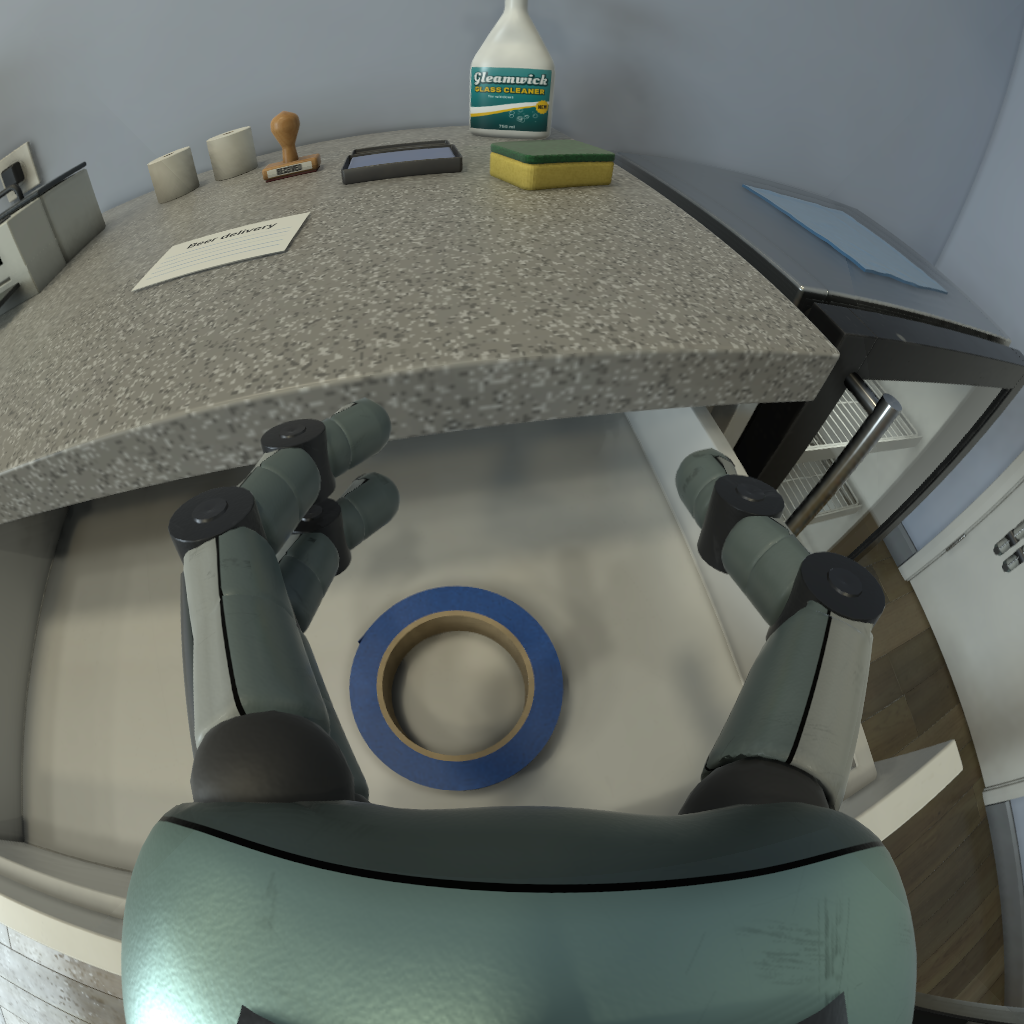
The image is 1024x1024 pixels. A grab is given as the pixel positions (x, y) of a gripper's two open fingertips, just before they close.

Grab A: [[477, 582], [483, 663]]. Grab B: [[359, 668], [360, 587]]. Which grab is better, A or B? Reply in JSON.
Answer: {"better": "A", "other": "finger_hits_object"}

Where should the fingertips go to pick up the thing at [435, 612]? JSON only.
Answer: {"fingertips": [[498, 679], [570, 656]]}

